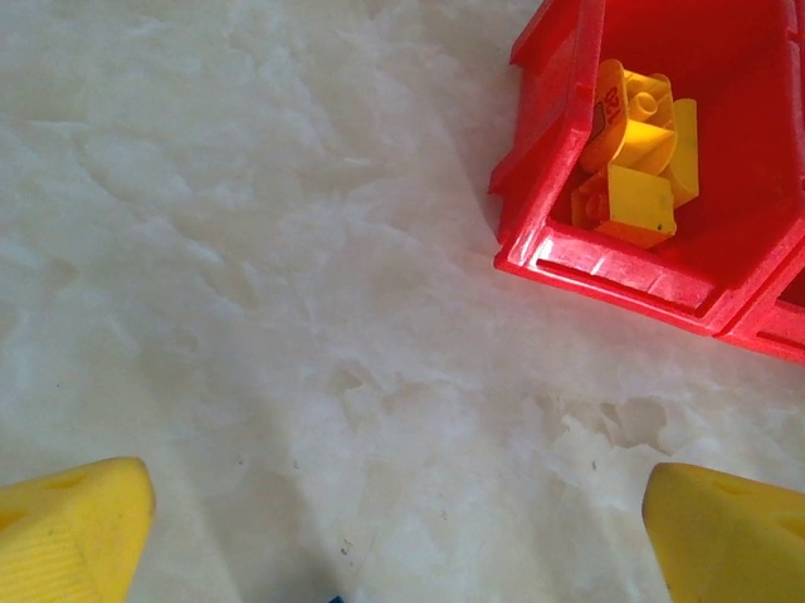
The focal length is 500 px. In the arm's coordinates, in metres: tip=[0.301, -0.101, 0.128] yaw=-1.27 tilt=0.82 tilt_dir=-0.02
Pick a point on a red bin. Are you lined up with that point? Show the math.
Red bin: at (725, 279)
Where the gripper would land if lowered vertically: (305, 475)
Offset right in the picture ≈ 0.183 m
Offset up in the picture ≈ 0.089 m
Picture right, in the arm's axes = (cos(yaw), sin(yaw)) = (cos(-1.27), sin(-1.27)) = (0.296, -0.955)
Picture up, in the arm's axes = (-sin(yaw), cos(yaw)) = (0.955, 0.296)
Move = offset right · picture right + offset up · picture up = 0.183 · (0.296, -0.955) + 0.089 · (0.955, 0.296) = (0.139, -0.148) m
New position = tip + move = (0.301, -0.101) + (0.139, -0.148) = (0.440, -0.249) m
Length of the move = √(0.139² + (-0.148)²) = 0.203 m
Lined up (within 0.02 m)? 0.203 ≥ 0.02, so no
